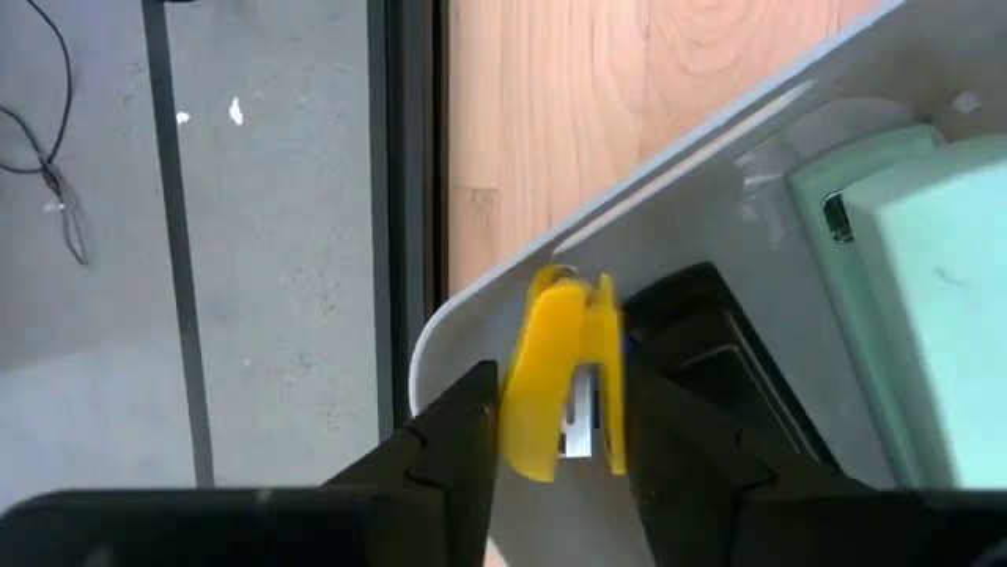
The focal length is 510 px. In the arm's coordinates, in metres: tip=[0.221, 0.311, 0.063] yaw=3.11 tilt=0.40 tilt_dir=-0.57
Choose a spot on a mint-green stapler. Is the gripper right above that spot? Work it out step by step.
Mint-green stapler: pixel (929, 268)
Going straight down, the gripper lands at: (554, 378)
Error right in the image ≈ 0.068 m
Error up in the image ≈ 0.025 m
Image right, in the arm's axes = (cos(yaw), sin(yaw)) = (cos(3.11), sin(3.11)) = (-1.000, 0.032)
Image up, in the arm's axes = (-sin(yaw), cos(yaw)) = (-0.032, -1.000)
Move = error right × image right + error up × image up = 0.068 × (-1.000, 0.032) + 0.025 × (-0.032, -1.000) = (-0.069, -0.023) m
Goal = tip + move = (0.221, 0.311) + (-0.069, -0.023) = (0.152, 0.288) m
Distance to move = √((-0.069)² + (-0.023)²) = 0.073 m
Lined up (within 0.02 m)? 0.073 ≥ 0.02, so no
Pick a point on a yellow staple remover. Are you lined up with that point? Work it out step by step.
Yellow staple remover: pixel (559, 370)
Going straight down, the gripper lands at: (554, 378)
Error right in the image ≈ 0.006 m
Error up in the image ≈ 0.007 m
Image right, in the arm's axes = (cos(yaw), sin(yaw)) = (cos(3.11), sin(3.11)) = (-1.000, 0.032)
Image up, in the arm's axes = (-sin(yaw), cos(yaw)) = (-0.032, -1.000)
Move = error right × image right + error up × image up = 0.006 × (-1.000, 0.032) + 0.007 × (-0.032, -1.000) = (-0.006, -0.007) m
Goal = tip + move = (0.221, 0.311) + (-0.006, -0.007) = (0.215, 0.304) m
Distance to move = √((-0.006)² + (-0.007)²) = 0.009 m
Lined up (within 0.02 m)? 0.009 < 0.02, so yes
